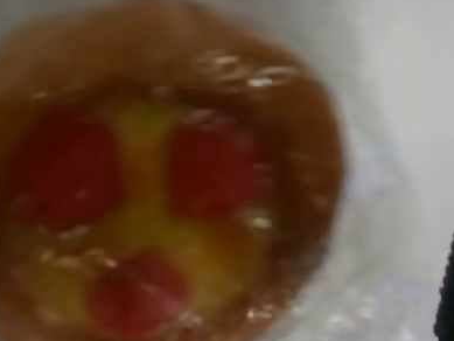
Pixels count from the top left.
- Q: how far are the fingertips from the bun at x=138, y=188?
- 19 mm.
